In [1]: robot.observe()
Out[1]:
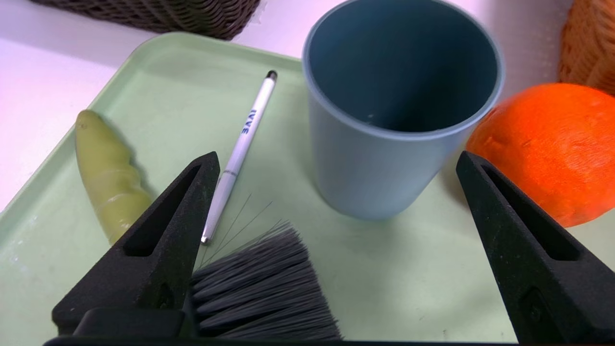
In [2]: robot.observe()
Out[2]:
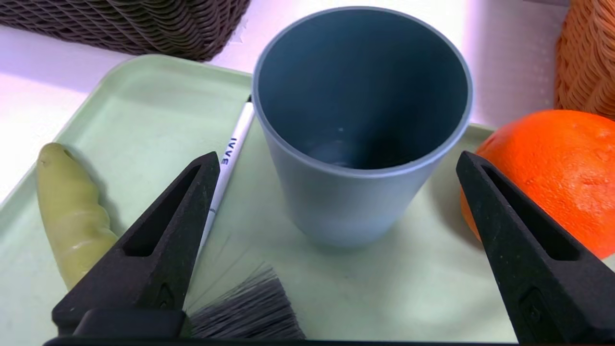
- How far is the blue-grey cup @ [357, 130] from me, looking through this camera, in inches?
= 7.2
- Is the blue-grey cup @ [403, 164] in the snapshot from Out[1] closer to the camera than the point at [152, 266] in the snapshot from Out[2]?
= No.
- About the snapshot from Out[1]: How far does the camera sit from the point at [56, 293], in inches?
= 7.2
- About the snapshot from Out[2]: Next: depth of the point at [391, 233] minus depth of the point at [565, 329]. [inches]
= 4.8
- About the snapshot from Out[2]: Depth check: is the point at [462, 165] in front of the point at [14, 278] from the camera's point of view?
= Yes.
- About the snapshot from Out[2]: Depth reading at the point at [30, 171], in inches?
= 8.1
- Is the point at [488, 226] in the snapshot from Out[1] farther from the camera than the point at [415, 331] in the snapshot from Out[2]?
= No.
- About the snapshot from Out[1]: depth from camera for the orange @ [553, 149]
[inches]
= 5.3
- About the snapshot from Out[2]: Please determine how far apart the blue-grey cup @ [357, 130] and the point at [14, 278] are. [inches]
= 8.6
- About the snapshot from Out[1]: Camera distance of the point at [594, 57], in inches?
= 6.8
